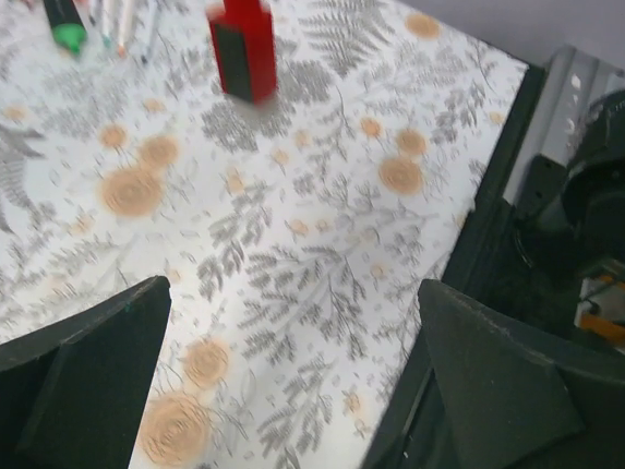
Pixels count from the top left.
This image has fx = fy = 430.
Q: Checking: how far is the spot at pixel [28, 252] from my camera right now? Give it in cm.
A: 28.1
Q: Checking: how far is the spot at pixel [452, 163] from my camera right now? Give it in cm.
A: 39.0
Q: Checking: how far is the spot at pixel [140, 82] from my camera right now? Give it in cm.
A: 36.9
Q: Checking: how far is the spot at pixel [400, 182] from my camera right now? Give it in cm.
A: 36.8
